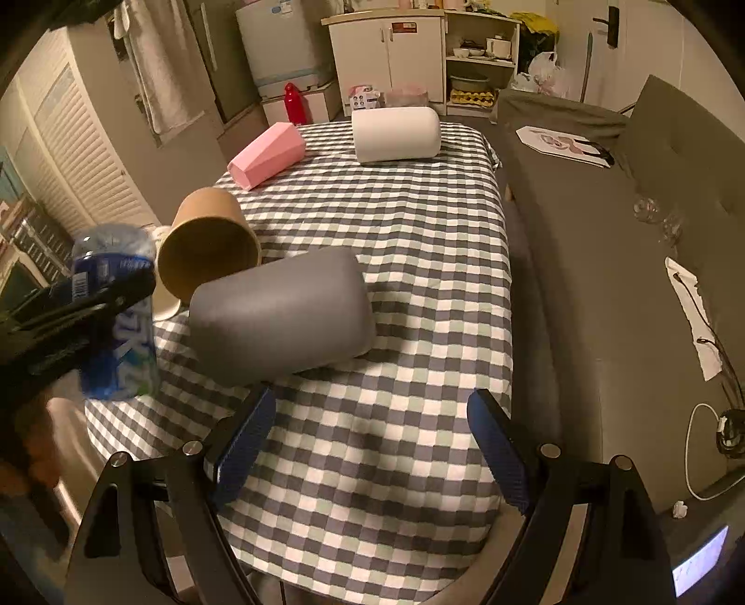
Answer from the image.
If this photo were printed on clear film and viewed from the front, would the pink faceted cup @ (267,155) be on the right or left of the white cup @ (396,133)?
left

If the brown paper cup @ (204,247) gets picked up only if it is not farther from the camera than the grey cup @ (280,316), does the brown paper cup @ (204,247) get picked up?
no

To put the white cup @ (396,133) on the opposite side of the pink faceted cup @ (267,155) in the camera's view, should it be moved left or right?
left

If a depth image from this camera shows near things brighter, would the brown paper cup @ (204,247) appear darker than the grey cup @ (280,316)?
yes

